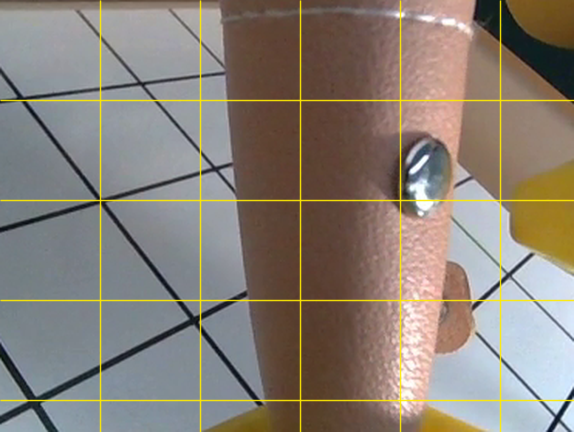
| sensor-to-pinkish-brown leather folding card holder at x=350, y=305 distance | 0.050 m. |
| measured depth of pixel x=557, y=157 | 0.638 m. |
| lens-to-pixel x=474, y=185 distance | 0.638 m. |
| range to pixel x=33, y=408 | 0.290 m. |
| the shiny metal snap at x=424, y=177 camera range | 0.048 m. |
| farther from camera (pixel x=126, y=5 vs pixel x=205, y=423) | Pixel x=126, y=5. |
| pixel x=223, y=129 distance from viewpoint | 0.504 m. |
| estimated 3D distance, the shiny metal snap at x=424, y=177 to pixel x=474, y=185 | 0.620 m. |
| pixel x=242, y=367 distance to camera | 0.355 m. |
